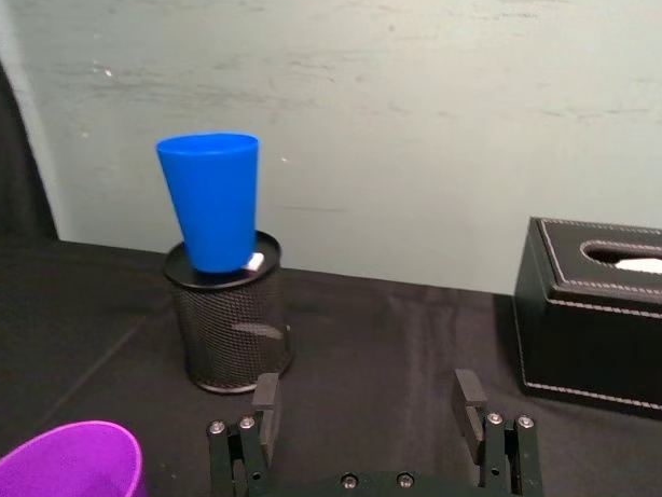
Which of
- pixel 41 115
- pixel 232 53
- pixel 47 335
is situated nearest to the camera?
pixel 47 335

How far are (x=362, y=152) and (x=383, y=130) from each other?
0.050m

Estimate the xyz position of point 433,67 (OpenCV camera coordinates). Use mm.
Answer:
(154, -271, 630)

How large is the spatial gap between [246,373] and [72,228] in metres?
0.820

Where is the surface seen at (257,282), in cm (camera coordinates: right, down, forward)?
(-4.8, 2.3, 28.0)

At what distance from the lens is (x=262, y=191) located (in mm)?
789

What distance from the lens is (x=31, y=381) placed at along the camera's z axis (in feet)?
1.086

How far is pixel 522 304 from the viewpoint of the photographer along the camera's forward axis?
37.6cm

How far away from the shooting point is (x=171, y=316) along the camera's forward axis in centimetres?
40.6

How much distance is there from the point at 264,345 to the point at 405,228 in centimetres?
49.6

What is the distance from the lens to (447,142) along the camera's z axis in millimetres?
674

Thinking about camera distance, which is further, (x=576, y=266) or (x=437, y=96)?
(x=437, y=96)

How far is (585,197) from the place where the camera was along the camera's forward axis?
66.2 centimetres

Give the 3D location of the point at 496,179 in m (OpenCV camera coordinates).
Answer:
(0.267, -0.112, 0.681)

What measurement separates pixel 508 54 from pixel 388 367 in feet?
1.639

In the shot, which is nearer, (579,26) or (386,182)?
(579,26)

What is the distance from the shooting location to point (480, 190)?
695mm

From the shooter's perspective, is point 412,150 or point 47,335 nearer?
point 47,335

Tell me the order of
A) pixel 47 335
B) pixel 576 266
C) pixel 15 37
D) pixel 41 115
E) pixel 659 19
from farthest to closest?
pixel 41 115, pixel 15 37, pixel 659 19, pixel 47 335, pixel 576 266

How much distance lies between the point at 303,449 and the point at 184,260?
0.150 meters

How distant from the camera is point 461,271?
2.519 feet

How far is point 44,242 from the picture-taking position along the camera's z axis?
557mm

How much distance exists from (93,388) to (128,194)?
62.6cm
